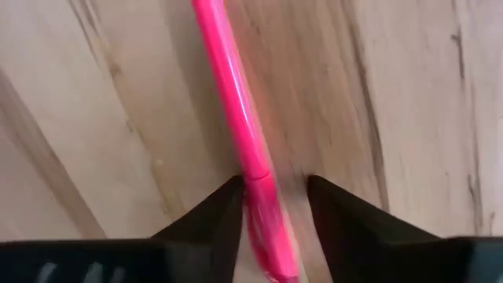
What 3D move, in the hand's own frame, puts the fingertips on the slim pink plastic marker at 269,240 in centimetres?
Answer: 1 left, 1 down and 2 back
